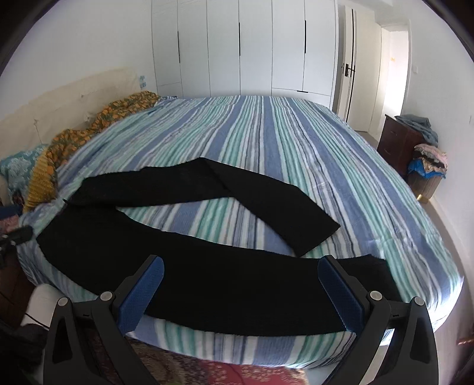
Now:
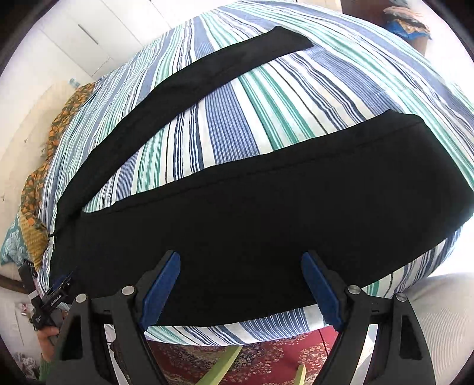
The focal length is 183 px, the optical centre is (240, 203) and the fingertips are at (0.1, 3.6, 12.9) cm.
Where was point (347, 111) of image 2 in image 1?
[347, 248]
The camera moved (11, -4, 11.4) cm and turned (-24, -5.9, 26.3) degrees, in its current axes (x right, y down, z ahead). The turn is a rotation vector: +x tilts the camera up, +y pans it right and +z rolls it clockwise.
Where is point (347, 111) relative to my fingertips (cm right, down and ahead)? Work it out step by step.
Same point in image 1: (347, 248)
Lens distortion: too large to triangulate
Estimated depth ≈ 16.0 cm
Right of the camera ≈ 12.0 cm
Down from the camera ≈ -10.3 cm
Offset = (right, down, depth) - fingertips = (12.0, -10.3, 16.0) - (0.1, 3.6, 12.9) = (11.9, -13.9, 3.1) cm
Between the fingers? no
